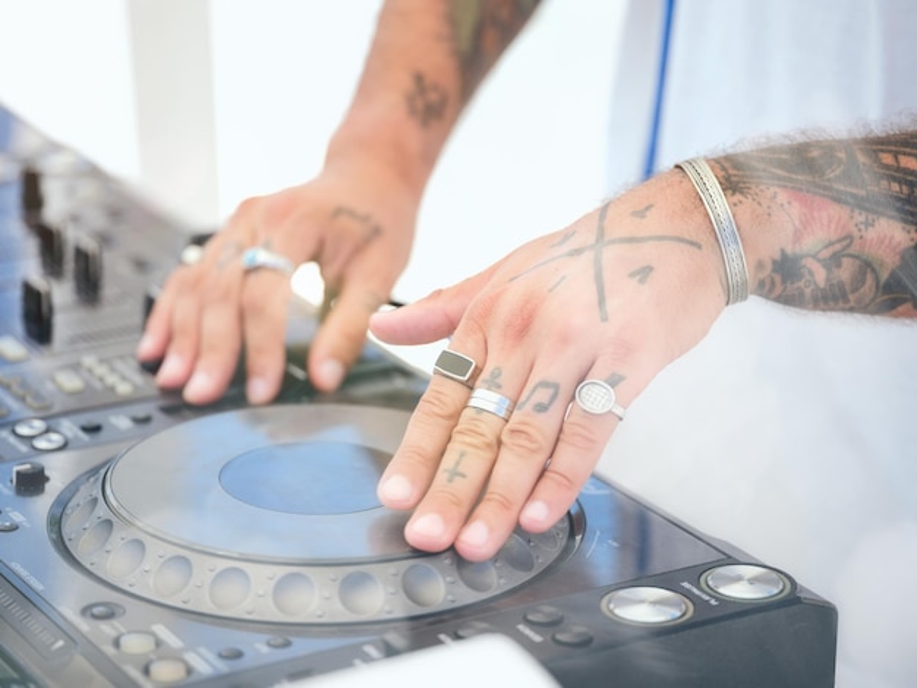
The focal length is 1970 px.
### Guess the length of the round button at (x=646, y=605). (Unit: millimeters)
Approx. 31 mm

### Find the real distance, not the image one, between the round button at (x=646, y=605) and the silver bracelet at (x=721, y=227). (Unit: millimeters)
Approx. 155 mm

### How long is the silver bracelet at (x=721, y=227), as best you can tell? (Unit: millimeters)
Approx. 57 mm

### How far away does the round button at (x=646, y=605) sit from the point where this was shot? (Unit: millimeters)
Approx. 685 mm

